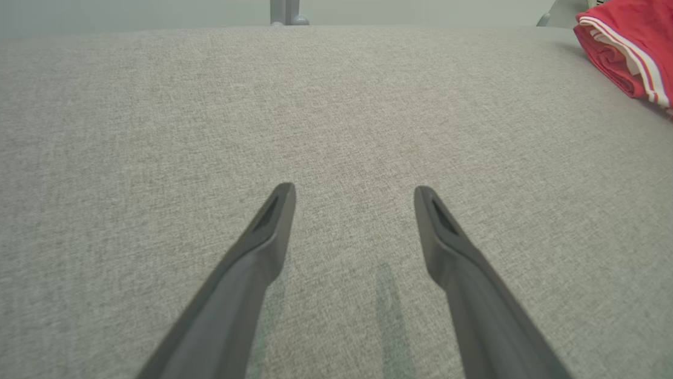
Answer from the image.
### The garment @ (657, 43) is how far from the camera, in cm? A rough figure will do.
31 cm.

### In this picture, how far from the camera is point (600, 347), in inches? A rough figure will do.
5 in.

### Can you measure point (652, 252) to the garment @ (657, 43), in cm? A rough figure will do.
31 cm.

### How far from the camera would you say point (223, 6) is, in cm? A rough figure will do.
49 cm.

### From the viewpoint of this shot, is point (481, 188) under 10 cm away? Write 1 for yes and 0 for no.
0

